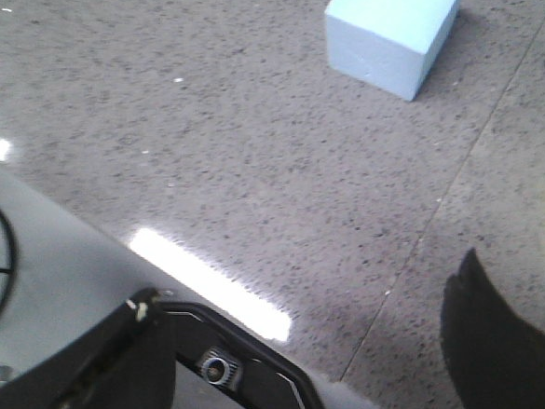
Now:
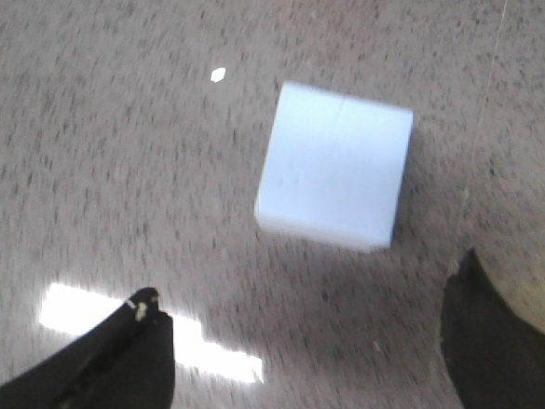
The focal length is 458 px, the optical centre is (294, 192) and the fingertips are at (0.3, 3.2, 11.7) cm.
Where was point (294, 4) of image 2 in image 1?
out of view
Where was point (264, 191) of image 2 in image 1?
[335, 0]
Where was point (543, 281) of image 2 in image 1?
out of view
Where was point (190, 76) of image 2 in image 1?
out of view
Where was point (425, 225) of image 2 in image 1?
[470, 93]
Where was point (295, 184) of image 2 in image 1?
out of view
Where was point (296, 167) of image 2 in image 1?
out of view
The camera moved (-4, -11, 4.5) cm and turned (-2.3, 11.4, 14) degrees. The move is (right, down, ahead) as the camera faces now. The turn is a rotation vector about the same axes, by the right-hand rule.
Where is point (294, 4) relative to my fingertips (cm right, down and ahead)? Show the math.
Same point in image 1: out of view, so can't triangulate
Estimated depth ≈ 27.7 cm
Right of the camera = (x - centre x) * depth / focal length = (294 - 294) * 27.7 / 458 = 0.0 cm
Down from the camera = (y - centre y) * depth / focal length = (4 - 192) * 27.7 / 458 = -11.4 cm
From the fingertips = (right, down, depth) - fingertips = (0.0, -11.4, 27.7) - (0.3, 3.2, 11.7) = (-0.3, -14.6, 16.0) cm
Between the fingers? no
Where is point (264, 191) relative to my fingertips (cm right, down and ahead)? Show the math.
Same point in image 1: (335, 0)
Lens distortion: small
Corrected for the turn = (335, 0) rotated by (2.3, -11.4, -14) degrees = (193, -17)
Shift in y = -17 - 191 = -208 px
Pixels from centre = -17 - 192 = -209 px
Depth = (focal length * move down - pixels from centre * move ahead) / shift = (458 * (-11) - (-209) * 4.5) / (-208) = (-5038 - (-940.5)) / (-208) = -4097.5 / (-208) = 19.7 cm
Right of the camera = (x - centre x) * depth / focal length = (264 - 294) * 19.7 / 458 = -1.3 cm
Down from the camera = (y - centre y) * depth / focal length = (191 - 192) * 19.7 / 458 = 0.0 cm
From the fingertips = (right, down, depth) - fingertips = (-1.3, 0.0, 19.7) - (0.3, 3.2, 11.7) = (-1.6, -3.2, 8.0) cm
Between the fingers? no
